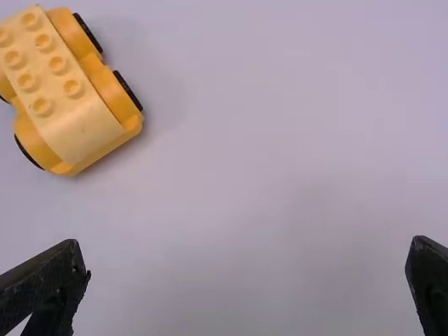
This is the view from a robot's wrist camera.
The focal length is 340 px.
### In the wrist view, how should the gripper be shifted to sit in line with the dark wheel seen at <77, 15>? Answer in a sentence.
The alignment correction needed for the dark wheel seen at <77, 15> in the gripper frame is 0.095 m left and 0.052 m up.

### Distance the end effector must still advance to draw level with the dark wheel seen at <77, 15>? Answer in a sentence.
The along-axis distance from the fingertips to the dark wheel seen at <77, 15> works out to 0.127 m.

